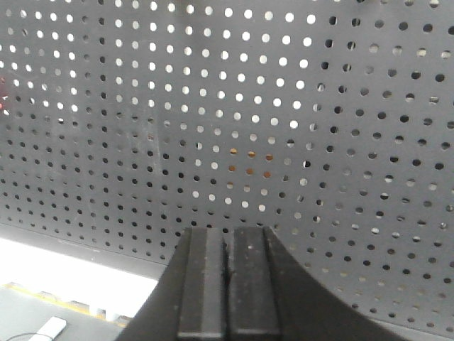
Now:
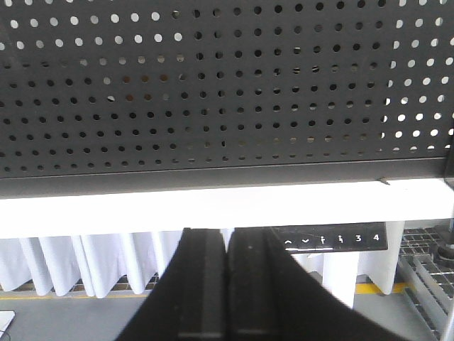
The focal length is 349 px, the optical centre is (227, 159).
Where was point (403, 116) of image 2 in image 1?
out of view
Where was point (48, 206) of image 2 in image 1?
[144, 287]
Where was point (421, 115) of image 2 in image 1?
out of view
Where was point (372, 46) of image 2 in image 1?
out of view
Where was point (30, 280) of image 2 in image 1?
hidden
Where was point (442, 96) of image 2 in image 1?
out of view
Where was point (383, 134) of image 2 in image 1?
out of view
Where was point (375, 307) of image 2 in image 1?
out of view
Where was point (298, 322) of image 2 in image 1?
on the gripper
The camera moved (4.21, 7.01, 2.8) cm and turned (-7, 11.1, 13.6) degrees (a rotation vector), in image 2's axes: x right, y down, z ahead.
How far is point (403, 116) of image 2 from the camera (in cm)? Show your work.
Match in image 1: out of view, so can't triangulate
Estimated depth ≈ 31.2 cm
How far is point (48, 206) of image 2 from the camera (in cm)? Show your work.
Match in image 1: (144, 287)
Lens distortion: small
Corrected for the turn = (144, 287) rotated by (7, -11.1, -13.6) degrees = (103, 271)
Shift in y = 271 - 206 = 65 px
Pixels from centre = 271 - 159 = 112 px
Depth = (focal length * move down - pixels from centre * move ahead) / shift = (349 * 7.01 - 112 * 2.8) / 65 = (2446.49 - 313.6) / 65 = 2132.89 / 65 = 32.8 cm
